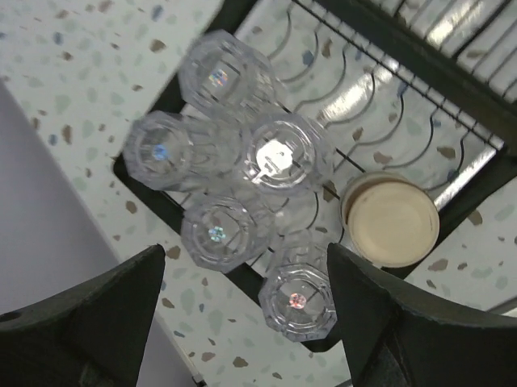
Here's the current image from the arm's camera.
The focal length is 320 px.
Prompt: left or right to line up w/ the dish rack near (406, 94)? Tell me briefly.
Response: Right, that's it.

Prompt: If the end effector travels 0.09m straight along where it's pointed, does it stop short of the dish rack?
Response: yes

